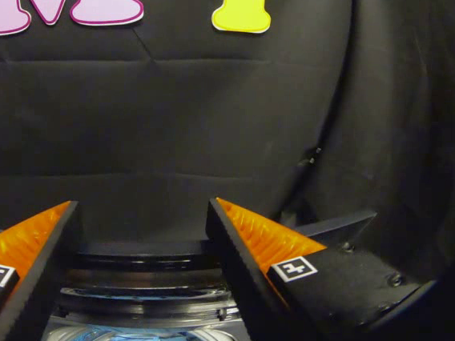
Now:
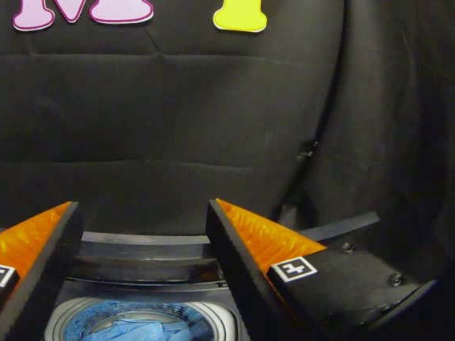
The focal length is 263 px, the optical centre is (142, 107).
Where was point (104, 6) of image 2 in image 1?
[87, 5]
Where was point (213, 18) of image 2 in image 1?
[211, 17]
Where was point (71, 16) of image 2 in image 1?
[50, 17]
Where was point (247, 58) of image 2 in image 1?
[248, 62]
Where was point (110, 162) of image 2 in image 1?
[99, 177]
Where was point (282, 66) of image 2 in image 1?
[286, 70]
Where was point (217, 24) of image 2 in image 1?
[216, 24]
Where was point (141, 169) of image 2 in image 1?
[133, 183]
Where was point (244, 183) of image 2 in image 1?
[243, 193]
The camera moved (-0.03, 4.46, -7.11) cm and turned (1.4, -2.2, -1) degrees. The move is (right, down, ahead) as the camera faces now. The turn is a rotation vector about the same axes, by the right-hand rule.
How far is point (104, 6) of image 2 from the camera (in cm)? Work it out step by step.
In image 1: (87, 5)
Lens distortion: too large to triangulate
Estimated depth ~ 58.9 cm
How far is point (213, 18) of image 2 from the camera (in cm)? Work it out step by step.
In image 1: (211, 17)
Lens distortion: too large to triangulate
Estimated depth ~ 60.5 cm
